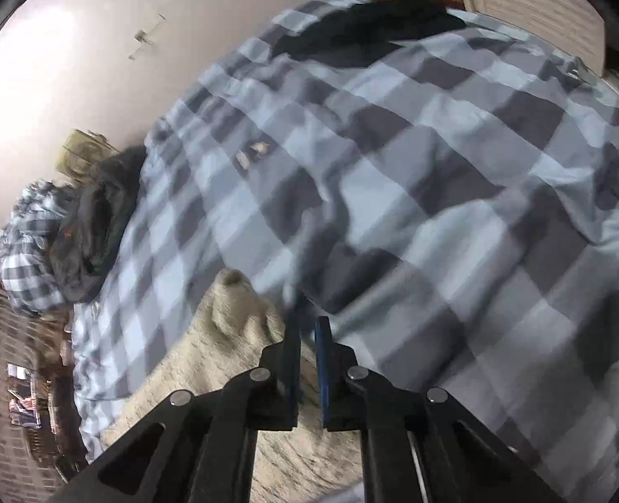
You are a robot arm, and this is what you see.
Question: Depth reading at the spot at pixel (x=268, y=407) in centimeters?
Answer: 7

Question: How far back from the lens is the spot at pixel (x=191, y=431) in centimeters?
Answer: 5

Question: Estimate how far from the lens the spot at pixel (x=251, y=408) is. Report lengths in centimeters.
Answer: 6

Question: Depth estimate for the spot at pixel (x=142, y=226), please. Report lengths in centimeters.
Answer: 64

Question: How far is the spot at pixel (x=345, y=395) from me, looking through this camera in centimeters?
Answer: 7

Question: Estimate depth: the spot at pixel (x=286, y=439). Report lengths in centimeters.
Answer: 17

